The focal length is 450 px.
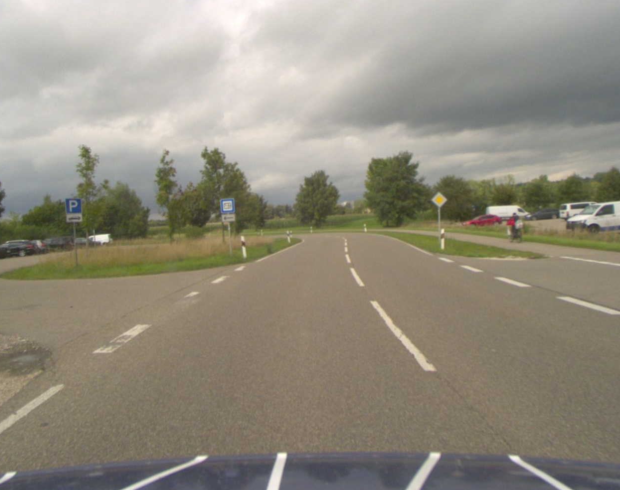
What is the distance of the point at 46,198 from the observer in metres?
70.1

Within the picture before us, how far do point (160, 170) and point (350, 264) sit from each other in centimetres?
1544

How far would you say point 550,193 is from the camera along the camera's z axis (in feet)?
212

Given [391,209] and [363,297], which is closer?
[363,297]

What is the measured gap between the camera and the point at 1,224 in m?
58.5

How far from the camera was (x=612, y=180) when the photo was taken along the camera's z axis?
7364cm

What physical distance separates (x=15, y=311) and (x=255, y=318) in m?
5.53

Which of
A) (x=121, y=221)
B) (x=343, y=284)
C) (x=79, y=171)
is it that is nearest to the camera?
(x=343, y=284)

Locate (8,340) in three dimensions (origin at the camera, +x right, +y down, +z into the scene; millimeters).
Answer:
(-4651, 1455, 6737)

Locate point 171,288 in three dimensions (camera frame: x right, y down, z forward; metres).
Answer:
(-3.72, 1.14, 11.84)

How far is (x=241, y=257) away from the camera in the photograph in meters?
21.8

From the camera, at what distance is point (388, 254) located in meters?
21.1

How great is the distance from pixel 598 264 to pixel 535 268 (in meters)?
2.22

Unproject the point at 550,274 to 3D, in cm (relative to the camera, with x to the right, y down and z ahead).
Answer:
(666, 81, 1316)

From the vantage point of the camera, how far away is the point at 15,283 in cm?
1548

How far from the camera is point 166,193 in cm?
2581

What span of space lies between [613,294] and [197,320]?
8545 mm

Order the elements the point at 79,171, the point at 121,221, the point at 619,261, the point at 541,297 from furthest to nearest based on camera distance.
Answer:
1. the point at 121,221
2. the point at 79,171
3. the point at 619,261
4. the point at 541,297

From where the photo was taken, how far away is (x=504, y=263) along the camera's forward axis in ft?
54.7

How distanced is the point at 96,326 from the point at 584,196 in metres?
70.1

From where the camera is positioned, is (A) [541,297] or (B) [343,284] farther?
(B) [343,284]

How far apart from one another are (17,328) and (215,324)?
3432 mm

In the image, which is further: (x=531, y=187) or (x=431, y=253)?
(x=531, y=187)
